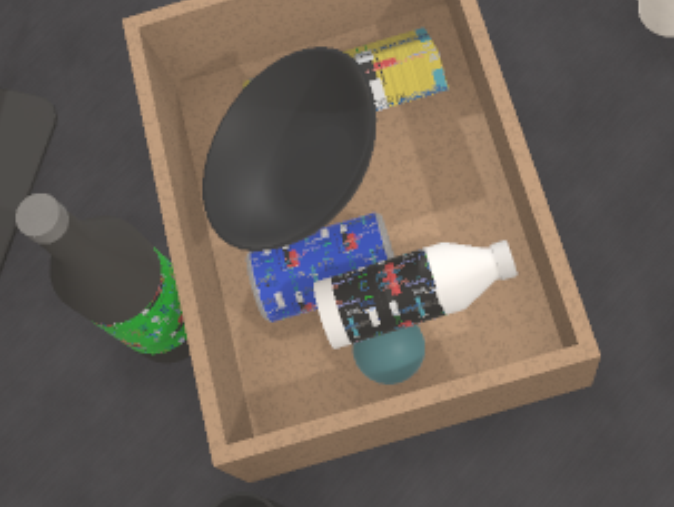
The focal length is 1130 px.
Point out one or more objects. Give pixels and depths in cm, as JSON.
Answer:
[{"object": "can", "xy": [314, 263], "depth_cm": 94.8}, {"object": "bottle", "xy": [408, 290], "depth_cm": 88.3}, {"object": "bowl", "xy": [290, 150], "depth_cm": 95.8}]

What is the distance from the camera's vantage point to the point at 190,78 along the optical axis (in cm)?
108.9

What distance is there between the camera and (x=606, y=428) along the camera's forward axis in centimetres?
94.0

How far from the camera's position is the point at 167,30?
1.00 metres

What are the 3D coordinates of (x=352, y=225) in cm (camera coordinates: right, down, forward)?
(1.4, -2.4, 95.9)

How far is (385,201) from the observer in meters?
1.02

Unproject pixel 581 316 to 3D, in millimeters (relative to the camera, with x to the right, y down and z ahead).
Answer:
(184, 47, 849)

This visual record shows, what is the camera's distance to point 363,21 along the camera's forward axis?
1068 millimetres

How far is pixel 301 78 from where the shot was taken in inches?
37.26

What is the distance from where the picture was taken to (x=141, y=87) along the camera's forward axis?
96.3cm

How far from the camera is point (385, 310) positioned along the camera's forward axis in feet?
2.91
